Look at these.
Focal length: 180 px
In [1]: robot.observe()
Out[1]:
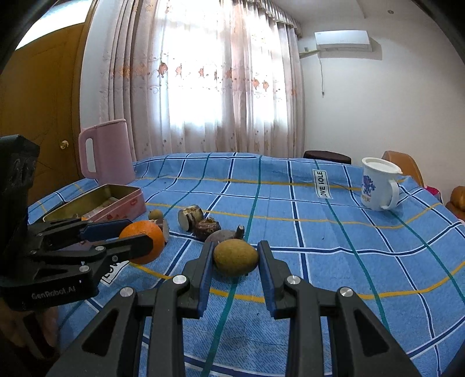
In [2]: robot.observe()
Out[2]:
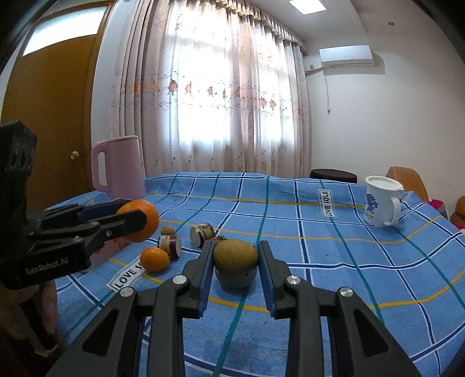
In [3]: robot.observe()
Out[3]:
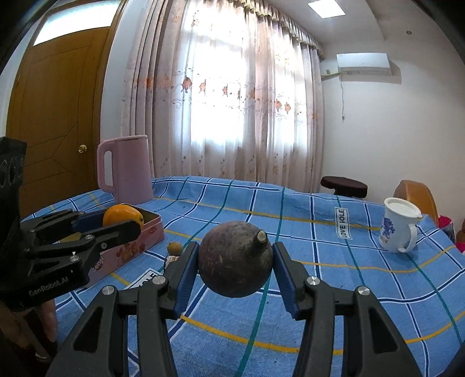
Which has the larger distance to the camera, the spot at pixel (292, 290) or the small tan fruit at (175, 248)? the small tan fruit at (175, 248)
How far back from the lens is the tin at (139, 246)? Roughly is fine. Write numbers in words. twenty-seven centimetres
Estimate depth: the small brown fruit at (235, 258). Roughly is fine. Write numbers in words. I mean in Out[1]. ten centimetres
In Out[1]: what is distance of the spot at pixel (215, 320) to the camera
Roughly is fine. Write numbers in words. thirteen centimetres
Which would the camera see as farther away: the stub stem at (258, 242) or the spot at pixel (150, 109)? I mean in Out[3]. the spot at pixel (150, 109)
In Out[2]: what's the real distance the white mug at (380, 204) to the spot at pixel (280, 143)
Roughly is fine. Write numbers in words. one hundred ninety centimetres
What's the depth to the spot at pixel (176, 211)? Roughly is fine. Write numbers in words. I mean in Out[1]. thirty-two centimetres
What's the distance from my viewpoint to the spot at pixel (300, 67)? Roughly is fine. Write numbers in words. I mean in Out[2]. one hundred ninety-one centimetres
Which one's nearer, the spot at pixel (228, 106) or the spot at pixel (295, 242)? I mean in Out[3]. the spot at pixel (295, 242)
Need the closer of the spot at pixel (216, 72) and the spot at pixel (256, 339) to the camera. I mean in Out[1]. the spot at pixel (256, 339)
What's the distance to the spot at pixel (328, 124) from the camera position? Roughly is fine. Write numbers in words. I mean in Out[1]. two hundred ten centimetres
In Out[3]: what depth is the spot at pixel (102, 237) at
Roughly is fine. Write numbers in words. eleven centimetres
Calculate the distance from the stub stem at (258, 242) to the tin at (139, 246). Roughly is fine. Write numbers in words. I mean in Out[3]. twenty-six centimetres
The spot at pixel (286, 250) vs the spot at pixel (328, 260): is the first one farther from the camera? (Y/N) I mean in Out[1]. Y
